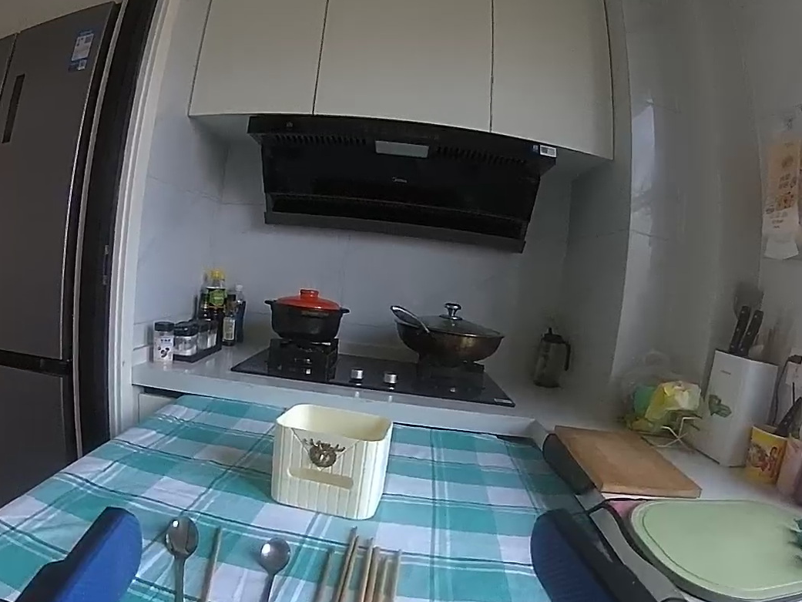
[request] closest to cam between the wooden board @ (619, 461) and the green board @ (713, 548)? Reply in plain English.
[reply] Of the green board @ (713, 548) and the wooden board @ (619, 461), the one nearer the lens is the green board.
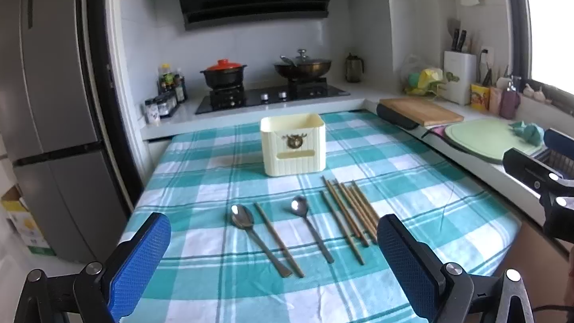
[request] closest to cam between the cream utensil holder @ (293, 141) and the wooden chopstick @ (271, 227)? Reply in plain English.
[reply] Of the wooden chopstick @ (271, 227) and the cream utensil holder @ (293, 141), the one nearer the lens is the wooden chopstick.
